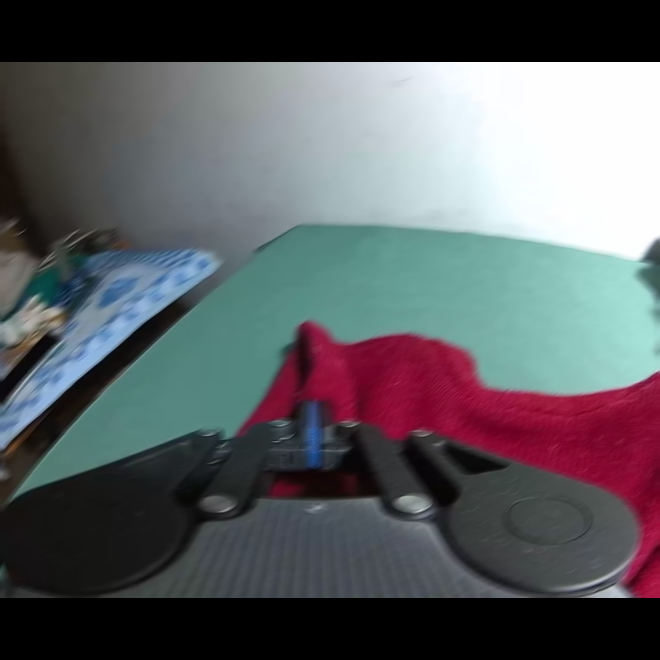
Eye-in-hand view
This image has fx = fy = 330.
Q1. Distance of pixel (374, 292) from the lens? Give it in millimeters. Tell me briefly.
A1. Its depth is about 278 millimetres.

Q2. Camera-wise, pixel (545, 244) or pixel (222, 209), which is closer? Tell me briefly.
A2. Pixel (545, 244) is closer.

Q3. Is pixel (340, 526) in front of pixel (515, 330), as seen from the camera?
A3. Yes.

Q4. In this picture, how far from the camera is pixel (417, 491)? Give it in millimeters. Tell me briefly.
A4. Maybe 63 millimetres.

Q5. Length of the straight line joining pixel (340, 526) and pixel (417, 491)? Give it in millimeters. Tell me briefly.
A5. It comes to 19 millimetres.

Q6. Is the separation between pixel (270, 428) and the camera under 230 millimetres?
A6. Yes.

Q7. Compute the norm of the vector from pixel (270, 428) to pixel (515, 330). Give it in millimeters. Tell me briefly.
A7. 186 millimetres

